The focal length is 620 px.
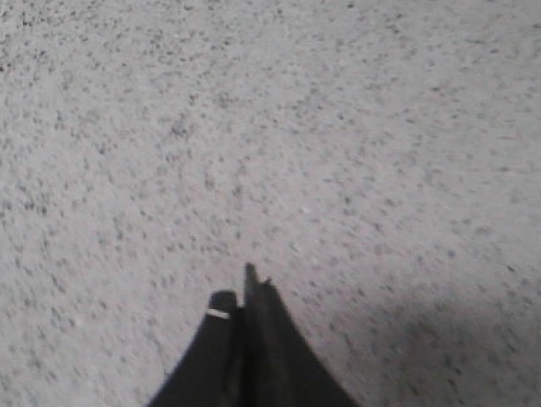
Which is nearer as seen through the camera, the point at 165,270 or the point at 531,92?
the point at 165,270

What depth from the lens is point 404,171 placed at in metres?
0.24

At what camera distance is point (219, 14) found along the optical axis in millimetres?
268

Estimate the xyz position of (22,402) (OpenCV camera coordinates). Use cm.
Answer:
(-8.3, 6.6, 21.0)

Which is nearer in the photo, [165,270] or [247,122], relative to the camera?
[165,270]

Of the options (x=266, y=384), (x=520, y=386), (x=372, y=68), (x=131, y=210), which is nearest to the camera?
(x=266, y=384)

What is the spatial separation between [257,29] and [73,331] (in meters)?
0.14

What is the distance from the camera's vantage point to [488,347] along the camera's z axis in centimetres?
21.7

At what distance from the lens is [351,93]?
253mm

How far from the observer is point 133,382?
0.696 feet

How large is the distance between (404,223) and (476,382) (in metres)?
0.06

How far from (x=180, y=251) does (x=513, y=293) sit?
117 mm

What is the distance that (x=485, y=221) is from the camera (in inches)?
9.18

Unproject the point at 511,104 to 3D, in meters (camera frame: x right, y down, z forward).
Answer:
(0.094, -0.039, 0.251)

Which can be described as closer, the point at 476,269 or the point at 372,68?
the point at 476,269

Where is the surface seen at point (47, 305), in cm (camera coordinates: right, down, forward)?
(-7.9, 3.6, 22.1)

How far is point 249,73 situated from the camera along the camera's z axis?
0.26 meters

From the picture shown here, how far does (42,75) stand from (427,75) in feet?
0.52

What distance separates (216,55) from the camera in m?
0.26

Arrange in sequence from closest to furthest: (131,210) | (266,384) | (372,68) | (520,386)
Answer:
(266,384)
(520,386)
(131,210)
(372,68)

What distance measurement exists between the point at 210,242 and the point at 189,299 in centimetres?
2.2

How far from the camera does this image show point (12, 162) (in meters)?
0.24

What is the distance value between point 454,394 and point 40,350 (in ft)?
0.46
